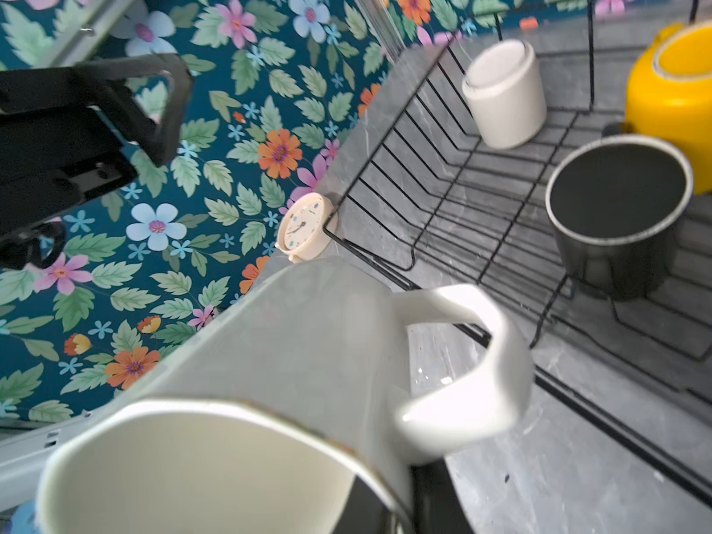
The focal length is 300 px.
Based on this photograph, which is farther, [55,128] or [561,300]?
[561,300]

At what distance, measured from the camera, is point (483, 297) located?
0.085m

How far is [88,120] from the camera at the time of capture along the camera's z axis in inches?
8.79

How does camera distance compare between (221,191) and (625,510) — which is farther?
(221,191)

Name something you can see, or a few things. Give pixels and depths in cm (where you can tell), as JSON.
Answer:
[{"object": "white faceted mug", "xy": [276, 352]}, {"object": "small cream clock", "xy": [305, 225], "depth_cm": 58.6}]

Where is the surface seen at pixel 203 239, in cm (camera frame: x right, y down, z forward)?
(-31.1, -5.6, 68.1)

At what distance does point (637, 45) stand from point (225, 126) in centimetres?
68.1

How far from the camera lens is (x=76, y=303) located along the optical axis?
0.609 m

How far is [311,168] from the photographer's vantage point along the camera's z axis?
75.3cm

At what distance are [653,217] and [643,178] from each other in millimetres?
28

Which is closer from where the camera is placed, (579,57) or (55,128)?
(55,128)

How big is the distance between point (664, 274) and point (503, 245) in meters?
0.156

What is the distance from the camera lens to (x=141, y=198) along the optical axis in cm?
60.3

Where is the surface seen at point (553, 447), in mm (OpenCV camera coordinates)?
(169, 144, 237)

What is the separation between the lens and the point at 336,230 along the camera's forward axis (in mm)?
565

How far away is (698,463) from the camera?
178 mm

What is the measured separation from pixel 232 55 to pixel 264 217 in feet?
0.984

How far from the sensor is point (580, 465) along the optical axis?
0.221 m
